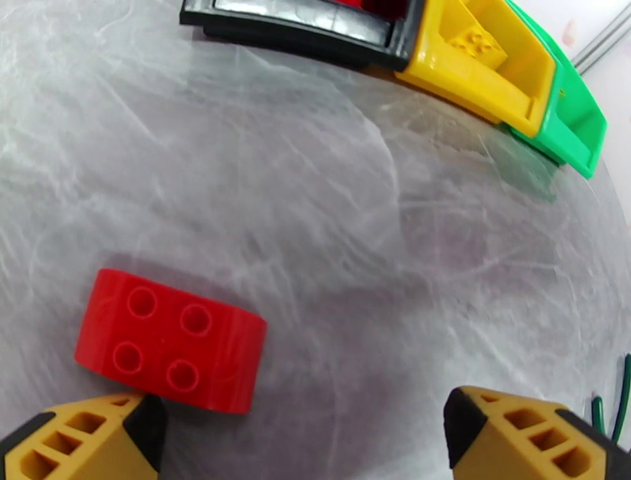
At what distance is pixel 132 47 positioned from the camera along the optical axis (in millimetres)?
136

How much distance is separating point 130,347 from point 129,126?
0.096m

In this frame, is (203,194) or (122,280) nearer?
(122,280)

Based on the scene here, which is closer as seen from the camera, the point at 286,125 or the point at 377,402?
the point at 377,402

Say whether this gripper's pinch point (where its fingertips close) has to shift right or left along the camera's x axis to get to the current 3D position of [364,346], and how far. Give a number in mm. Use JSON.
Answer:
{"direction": "right", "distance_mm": 20}

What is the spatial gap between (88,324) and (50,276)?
0.034 metres

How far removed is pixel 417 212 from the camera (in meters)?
0.156

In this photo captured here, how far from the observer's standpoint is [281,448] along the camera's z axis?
101mm

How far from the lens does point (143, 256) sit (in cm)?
10.8

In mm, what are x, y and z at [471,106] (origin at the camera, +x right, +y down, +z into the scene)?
(115, -100, 195)

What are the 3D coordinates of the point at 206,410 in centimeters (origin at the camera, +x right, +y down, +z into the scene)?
(-3.4, 5.5, 9.8)

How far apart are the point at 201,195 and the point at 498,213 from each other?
0.171 meters

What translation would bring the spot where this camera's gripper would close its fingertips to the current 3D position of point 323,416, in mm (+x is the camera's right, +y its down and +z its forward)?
(4, 13, 20)

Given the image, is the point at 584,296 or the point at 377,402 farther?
the point at 584,296

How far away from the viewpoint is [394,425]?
117mm

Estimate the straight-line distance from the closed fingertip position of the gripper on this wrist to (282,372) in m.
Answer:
0.024

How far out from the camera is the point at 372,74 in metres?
0.184

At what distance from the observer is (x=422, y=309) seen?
0.138 m

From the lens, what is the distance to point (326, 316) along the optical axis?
124 mm

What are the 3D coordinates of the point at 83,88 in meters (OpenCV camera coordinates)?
(-0.112, -0.080, 0.119)

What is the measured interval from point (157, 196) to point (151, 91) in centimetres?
5.8

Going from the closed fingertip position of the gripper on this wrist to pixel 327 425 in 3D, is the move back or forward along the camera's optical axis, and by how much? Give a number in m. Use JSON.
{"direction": "forward", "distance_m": 0.019}

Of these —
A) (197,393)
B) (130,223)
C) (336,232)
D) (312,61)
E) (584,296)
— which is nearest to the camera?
(197,393)

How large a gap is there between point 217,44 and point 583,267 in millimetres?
328

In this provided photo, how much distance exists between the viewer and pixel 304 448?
104 mm

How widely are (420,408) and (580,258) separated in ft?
0.725

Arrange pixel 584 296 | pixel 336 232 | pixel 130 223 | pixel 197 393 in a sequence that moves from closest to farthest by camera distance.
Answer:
pixel 197 393 → pixel 130 223 → pixel 336 232 → pixel 584 296
